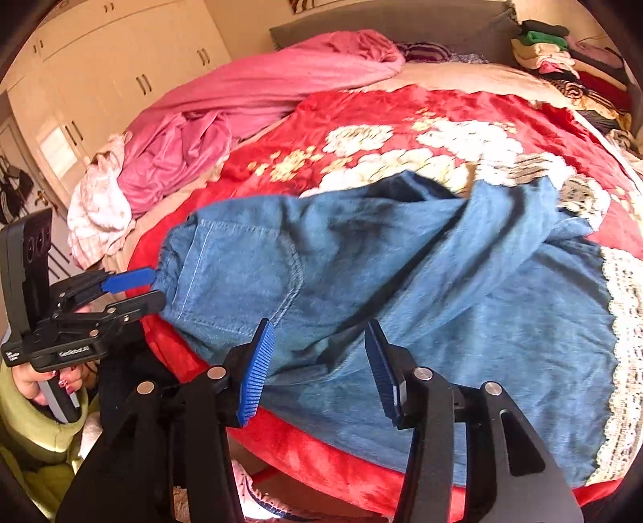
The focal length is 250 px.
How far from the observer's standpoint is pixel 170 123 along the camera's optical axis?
54.3 centimetres

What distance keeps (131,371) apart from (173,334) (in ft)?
0.385

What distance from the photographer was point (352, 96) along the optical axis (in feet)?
1.861

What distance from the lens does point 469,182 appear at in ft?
0.737

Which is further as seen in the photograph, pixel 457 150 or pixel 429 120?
pixel 429 120

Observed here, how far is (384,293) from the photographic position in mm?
160

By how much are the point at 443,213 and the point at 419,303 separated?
70 mm

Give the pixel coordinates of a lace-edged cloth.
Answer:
(621, 322)

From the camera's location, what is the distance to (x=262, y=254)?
213 millimetres

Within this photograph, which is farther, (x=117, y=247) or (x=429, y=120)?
(x=117, y=247)

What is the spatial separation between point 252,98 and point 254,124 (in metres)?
0.087

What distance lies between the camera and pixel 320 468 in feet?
0.417

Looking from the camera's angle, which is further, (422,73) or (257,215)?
(422,73)

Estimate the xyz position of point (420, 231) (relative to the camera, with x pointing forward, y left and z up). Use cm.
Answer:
(16.0, -7.1, 2.3)

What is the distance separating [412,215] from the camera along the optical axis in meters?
0.160

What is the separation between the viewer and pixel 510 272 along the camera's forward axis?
5.44 inches

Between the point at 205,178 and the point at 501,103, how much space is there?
72.3 centimetres

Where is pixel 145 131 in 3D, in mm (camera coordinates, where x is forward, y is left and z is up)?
(527, 528, 403)
